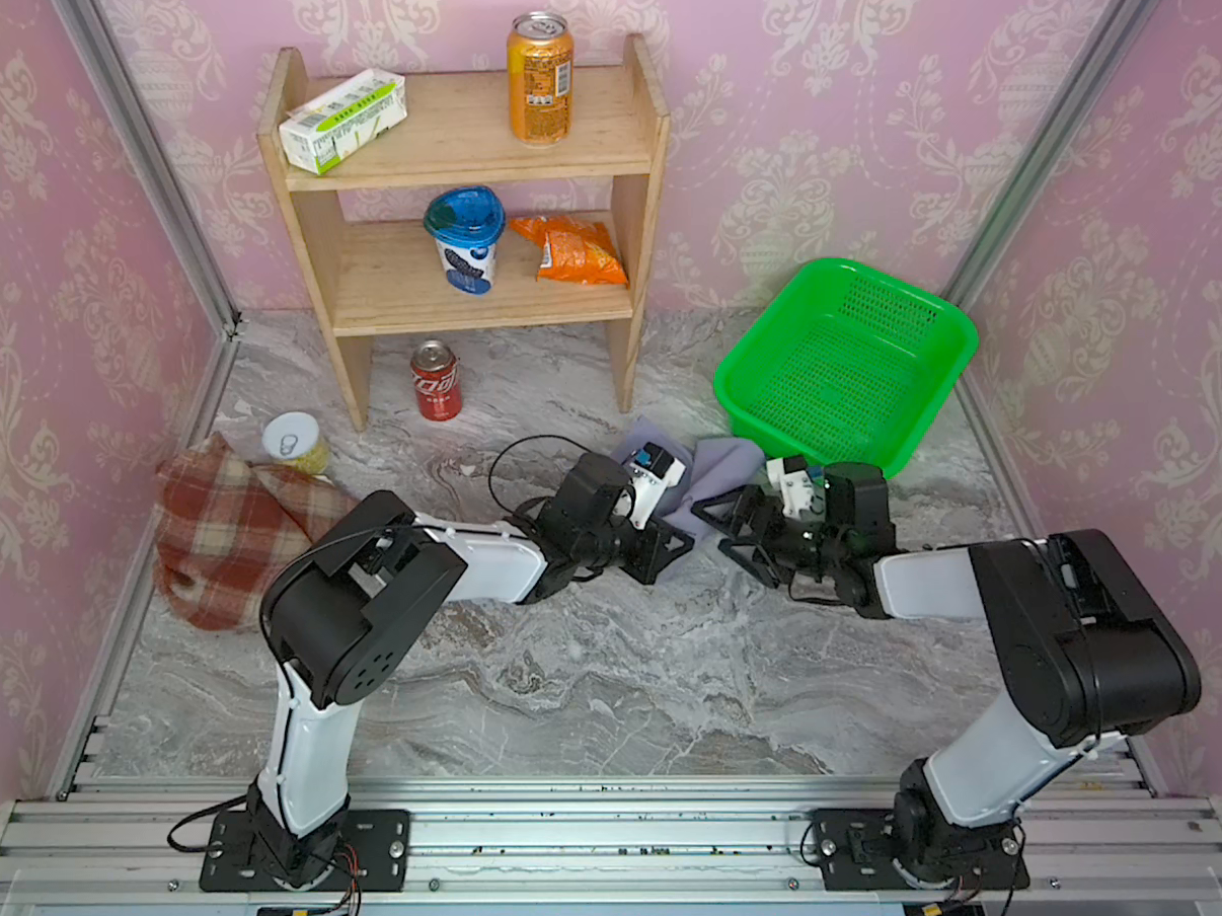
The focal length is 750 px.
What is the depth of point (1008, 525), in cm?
99.4
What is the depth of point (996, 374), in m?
1.154
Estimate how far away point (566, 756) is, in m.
0.814
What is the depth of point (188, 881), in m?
0.740
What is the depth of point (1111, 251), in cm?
91.8
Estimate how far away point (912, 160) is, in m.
1.047
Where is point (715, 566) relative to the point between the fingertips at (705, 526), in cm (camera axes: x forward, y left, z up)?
1.0, -1.5, -5.3
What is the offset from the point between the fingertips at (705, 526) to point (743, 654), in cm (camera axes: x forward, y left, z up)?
-5.9, -3.1, -13.8
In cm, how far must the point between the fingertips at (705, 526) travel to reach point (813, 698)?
22.4
